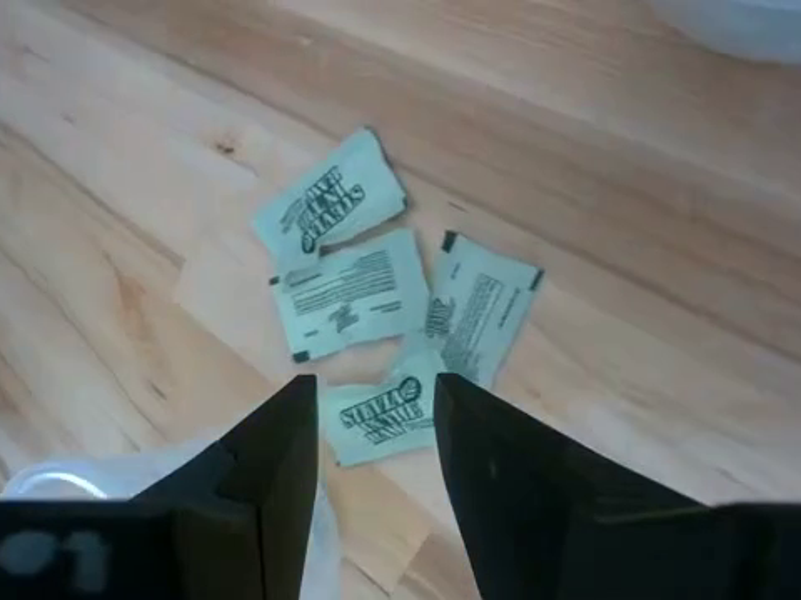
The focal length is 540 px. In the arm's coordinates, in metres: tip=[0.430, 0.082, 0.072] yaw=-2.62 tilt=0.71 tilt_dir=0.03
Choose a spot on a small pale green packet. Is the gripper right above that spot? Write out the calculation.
Small pale green packet: pixel (484, 285)
Going straight down, the gripper lands at: (509, 360)
Error right in the picture ≈ -0.006 m
Error up in the picture ≈ 0.023 m
Picture right, in the arm's axes = (cos(yaw), sin(yaw)) = (cos(-2.62), sin(-2.62)) = (-0.867, -0.498)
Picture up, in the arm's axes = (-sin(yaw), cos(yaw)) = (0.498, -0.867)
Move = error right × picture right + error up × picture up = -0.006 × (-0.867, -0.498) + 0.023 × (0.498, -0.867) = (0.017, -0.017) m
Target = tip + move = (0.430, 0.082) + (0.017, -0.017) = (0.447, 0.065) m
Length of the move = √(0.017² + (-0.017)²) = 0.024 m
Lined up (within 0.02 m)? 0.024 ≥ 0.02, so no
